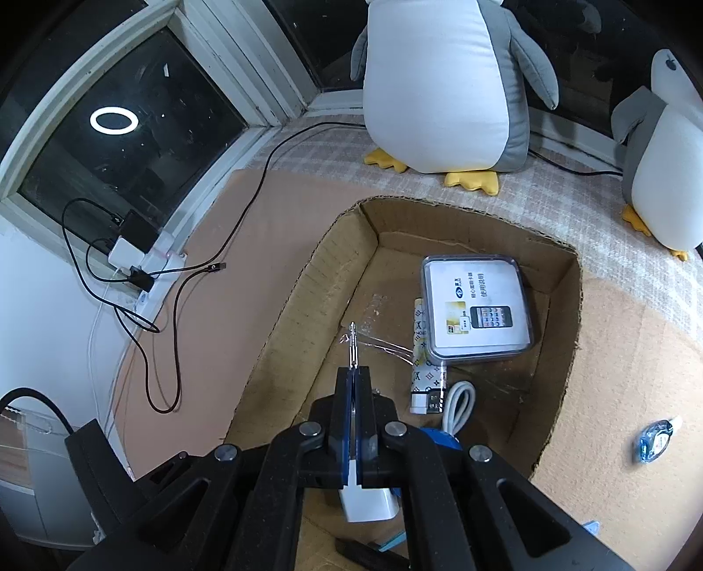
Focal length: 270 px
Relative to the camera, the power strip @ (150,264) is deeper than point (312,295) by 128 millimeters.
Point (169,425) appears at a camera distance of 260 millimeters.
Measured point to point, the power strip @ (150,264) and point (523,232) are 448 millimeters apart.
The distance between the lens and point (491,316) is 151 millimeters.
